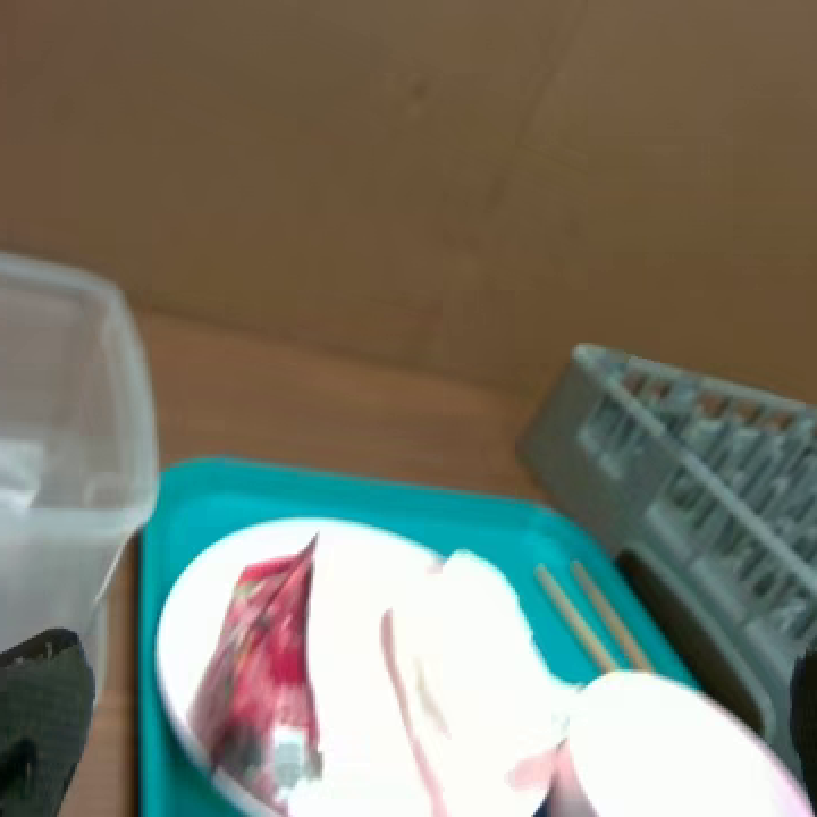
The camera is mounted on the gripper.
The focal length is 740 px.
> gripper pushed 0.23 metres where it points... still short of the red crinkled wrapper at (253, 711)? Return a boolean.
false
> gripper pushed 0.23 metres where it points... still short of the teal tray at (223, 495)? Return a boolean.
true
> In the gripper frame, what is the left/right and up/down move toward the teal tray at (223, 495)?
left by 12.6 centimetres, then down by 15.6 centimetres
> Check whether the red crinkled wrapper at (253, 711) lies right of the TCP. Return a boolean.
false
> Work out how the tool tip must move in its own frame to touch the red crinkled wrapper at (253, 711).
left by 6.9 centimetres, then down by 14.3 centimetres, then forward by 12.1 centimetres
